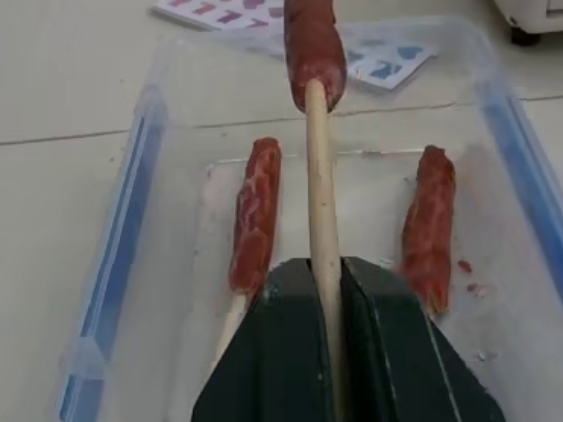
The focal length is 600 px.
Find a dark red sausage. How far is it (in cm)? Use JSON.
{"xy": [316, 50], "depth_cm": 14.4}
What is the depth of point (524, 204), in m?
0.245
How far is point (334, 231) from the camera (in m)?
0.098
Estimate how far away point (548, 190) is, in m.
0.236
